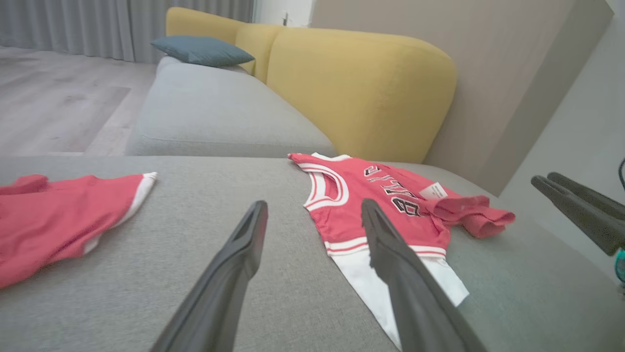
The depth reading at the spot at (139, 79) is 215 cm.
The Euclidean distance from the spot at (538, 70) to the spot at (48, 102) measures 226 cm.
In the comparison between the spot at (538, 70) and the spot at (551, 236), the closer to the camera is the spot at (551, 236).
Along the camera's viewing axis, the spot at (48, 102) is 131 cm out.
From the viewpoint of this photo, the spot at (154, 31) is 276 cm away.
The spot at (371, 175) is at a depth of 43 cm.
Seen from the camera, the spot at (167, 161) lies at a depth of 38 cm.
